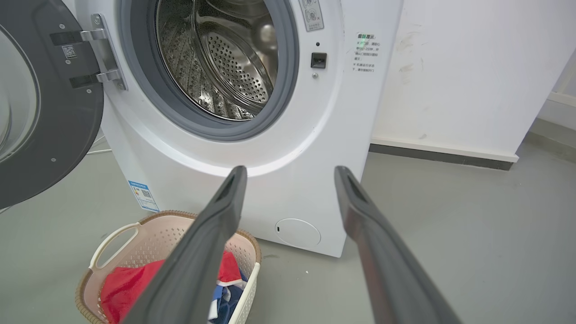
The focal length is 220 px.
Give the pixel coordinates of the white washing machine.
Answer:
(288, 149)

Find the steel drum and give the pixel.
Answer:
(225, 59)

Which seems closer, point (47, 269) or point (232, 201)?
point (232, 201)

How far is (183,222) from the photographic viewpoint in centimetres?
52.2

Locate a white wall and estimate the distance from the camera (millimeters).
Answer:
(473, 68), 740 millimeters

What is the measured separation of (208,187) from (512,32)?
1.03 meters

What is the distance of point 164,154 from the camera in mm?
512

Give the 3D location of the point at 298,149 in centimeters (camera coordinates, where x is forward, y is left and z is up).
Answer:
(41.8, -2.2, 1.9)

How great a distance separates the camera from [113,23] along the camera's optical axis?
393 millimetres

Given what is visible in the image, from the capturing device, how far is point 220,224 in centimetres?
8.1

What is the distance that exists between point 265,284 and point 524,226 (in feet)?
2.66

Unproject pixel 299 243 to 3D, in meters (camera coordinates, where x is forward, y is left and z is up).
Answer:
(0.562, -0.034, -0.215)

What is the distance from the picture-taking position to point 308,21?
308mm

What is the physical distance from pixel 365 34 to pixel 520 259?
745 millimetres

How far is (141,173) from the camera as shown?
22.72 inches

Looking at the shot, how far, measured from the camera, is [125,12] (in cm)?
37.5

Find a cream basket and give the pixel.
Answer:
[117, 235]

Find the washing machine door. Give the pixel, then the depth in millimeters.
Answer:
[67, 117], 402 millimeters

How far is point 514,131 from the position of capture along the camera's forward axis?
80.6 cm

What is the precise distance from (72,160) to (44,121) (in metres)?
0.09

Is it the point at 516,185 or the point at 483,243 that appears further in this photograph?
the point at 516,185

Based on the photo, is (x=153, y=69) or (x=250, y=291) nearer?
(x=250, y=291)
